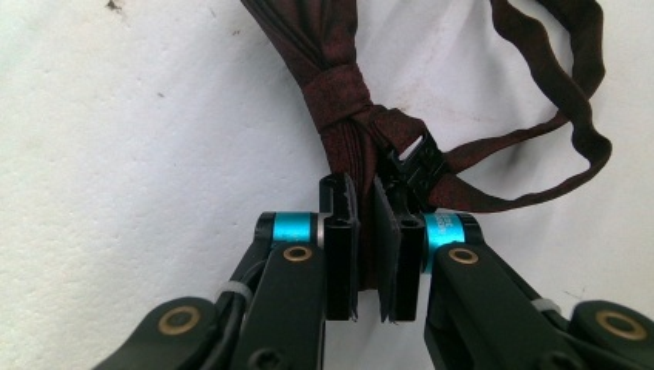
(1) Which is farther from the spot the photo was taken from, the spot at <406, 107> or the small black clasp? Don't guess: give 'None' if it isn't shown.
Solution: The spot at <406, 107>
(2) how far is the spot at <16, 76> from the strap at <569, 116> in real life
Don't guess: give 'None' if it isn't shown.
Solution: 7.8 inches
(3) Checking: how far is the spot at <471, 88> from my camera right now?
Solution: 5.0 inches
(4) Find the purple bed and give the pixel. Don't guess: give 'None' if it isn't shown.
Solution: None
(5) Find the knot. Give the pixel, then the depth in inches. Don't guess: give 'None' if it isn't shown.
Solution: <340, 96>, 3.6 inches
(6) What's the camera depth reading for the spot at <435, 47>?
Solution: 5.1 inches
